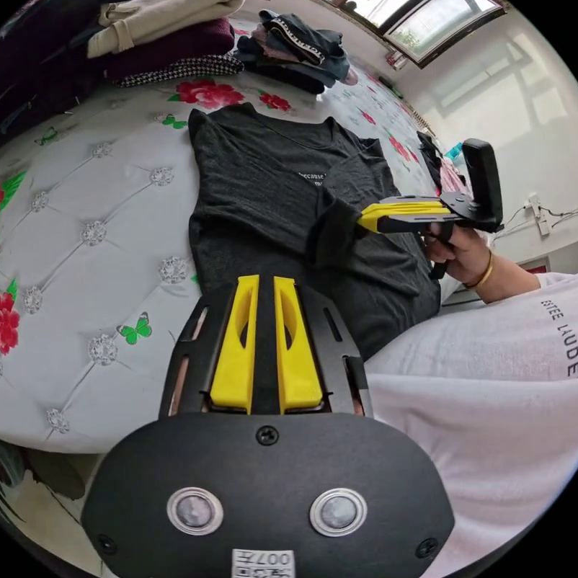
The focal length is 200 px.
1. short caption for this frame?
Handling a dark shirt with grippers
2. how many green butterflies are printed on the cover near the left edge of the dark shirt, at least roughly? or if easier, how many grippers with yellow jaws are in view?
Two grippers with yellow jaws are in view.
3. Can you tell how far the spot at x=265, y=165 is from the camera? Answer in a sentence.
From where the picture was taken, the spot at x=265, y=165 is about 34.6cm away.
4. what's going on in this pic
Someone in a white shirt is using a hand-held gripper with yellow jaws to handle a dark shirt laid out on a floral-patterned surface, with piles of folded clothes behind it.
